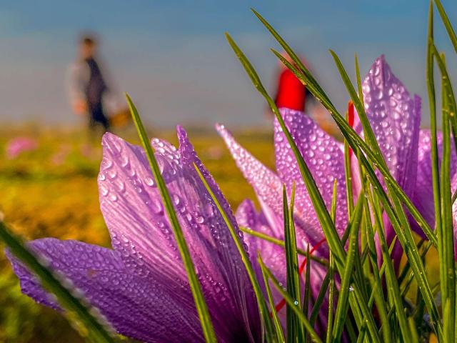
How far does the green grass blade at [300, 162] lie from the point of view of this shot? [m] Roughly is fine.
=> About 0.15 m
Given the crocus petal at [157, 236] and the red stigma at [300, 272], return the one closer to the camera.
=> The crocus petal
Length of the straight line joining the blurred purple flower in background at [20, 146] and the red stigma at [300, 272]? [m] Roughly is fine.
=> About 1.27 m
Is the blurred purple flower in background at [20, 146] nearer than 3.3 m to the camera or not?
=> Yes
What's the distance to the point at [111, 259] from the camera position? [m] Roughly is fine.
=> About 0.16 m
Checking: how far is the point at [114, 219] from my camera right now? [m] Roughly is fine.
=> About 0.16 m
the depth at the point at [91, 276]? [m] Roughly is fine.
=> About 0.15 m
